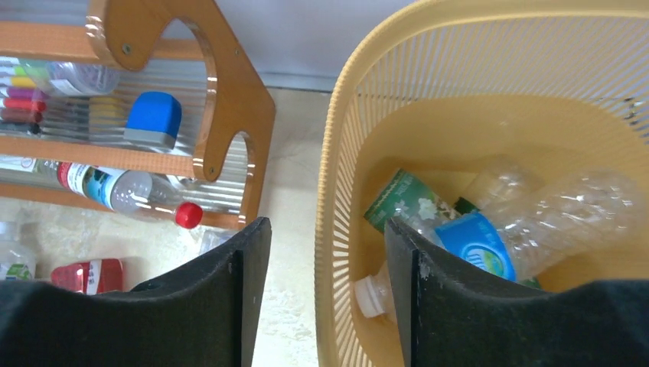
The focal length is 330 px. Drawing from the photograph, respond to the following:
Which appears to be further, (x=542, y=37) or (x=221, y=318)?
(x=542, y=37)

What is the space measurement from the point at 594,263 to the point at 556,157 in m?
0.093

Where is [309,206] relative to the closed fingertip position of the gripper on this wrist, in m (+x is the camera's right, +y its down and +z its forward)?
(-0.028, 0.009, 0.308)

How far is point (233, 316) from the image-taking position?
9.2cm

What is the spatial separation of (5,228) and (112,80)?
0.320 meters

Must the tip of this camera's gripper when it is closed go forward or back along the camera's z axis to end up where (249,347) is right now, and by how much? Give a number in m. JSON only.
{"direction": "back", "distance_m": 0.040}

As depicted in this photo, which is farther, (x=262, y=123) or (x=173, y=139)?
(x=262, y=123)

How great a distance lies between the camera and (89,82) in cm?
31.1

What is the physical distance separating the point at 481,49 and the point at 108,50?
0.723 ft

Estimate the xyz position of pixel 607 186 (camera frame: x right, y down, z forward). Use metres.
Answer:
(0.211, -0.001, 0.248)

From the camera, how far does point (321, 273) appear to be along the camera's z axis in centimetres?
14.1

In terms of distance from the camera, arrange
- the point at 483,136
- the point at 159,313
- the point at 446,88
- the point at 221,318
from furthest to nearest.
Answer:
the point at 483,136, the point at 446,88, the point at 221,318, the point at 159,313

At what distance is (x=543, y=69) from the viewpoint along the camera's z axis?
0.735 feet

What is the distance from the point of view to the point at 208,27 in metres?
0.277

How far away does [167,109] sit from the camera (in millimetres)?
309

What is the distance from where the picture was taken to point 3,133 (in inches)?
13.19

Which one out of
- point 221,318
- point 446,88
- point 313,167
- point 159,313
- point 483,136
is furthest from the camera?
point 313,167

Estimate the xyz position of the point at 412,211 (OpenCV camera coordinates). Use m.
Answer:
(0.075, 0.021, 0.300)

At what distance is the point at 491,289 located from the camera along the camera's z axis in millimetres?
69

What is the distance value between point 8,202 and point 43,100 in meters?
0.286

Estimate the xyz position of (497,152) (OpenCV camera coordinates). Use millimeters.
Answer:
(162, -34, 319)

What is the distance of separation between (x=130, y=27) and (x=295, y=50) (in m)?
0.269

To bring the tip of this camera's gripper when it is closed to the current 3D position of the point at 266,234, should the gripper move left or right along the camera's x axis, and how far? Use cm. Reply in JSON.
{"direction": "left", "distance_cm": 2.5}

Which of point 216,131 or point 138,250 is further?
point 138,250

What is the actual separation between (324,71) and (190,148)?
0.235m

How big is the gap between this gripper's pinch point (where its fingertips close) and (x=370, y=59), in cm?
9.0

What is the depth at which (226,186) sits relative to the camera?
0.464 meters
